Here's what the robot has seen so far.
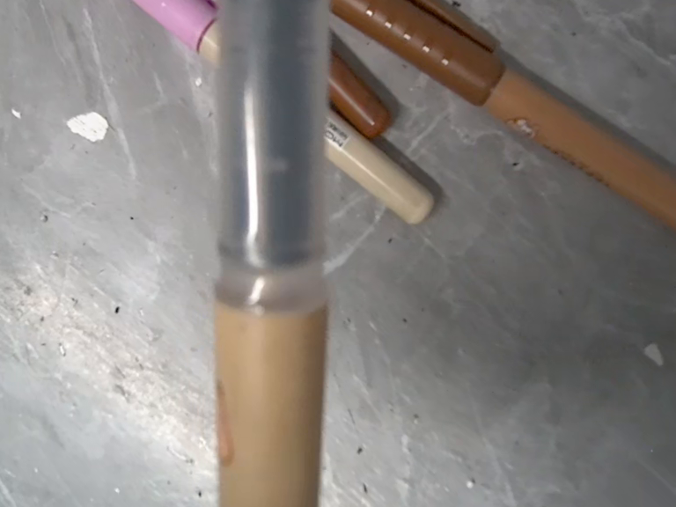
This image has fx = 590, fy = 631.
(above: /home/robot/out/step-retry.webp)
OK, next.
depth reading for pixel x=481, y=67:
16cm
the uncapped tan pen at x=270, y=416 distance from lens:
6cm
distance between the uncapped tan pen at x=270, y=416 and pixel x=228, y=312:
1cm
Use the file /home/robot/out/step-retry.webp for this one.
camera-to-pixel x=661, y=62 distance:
17cm
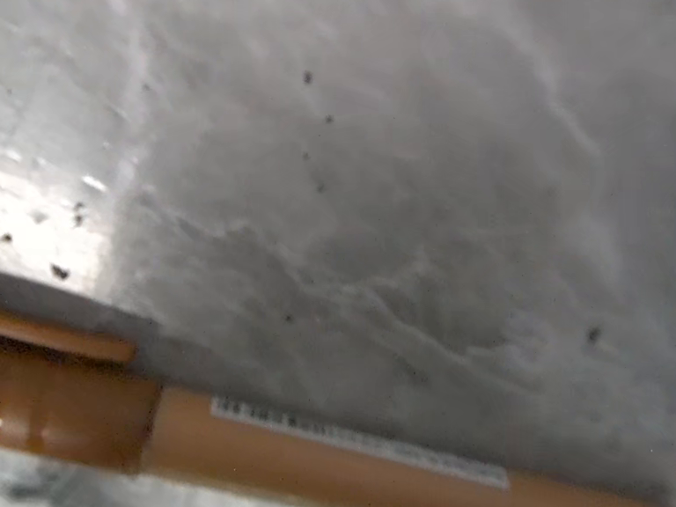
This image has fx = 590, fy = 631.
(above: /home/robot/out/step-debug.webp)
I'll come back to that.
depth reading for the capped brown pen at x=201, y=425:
8cm
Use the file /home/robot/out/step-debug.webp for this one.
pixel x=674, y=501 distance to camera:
10cm
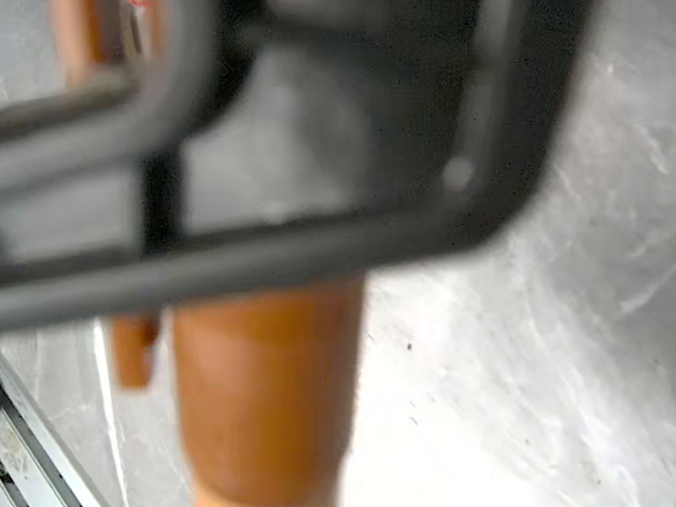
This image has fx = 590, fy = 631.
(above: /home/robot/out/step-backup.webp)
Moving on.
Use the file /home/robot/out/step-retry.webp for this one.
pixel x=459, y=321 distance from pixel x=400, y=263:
2cm
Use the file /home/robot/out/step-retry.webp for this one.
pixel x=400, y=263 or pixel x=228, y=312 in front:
pixel x=228, y=312
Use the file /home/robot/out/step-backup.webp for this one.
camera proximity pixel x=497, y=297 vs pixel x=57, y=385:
pixel x=497, y=297
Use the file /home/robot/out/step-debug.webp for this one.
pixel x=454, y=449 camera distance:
9cm
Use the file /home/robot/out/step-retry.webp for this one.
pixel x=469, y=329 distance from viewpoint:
18cm
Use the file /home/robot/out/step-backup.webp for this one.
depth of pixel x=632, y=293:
19cm
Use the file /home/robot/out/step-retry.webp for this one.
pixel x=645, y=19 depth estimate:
17cm
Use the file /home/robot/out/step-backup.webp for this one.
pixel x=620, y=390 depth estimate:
19cm
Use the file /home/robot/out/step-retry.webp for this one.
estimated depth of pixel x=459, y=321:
18cm
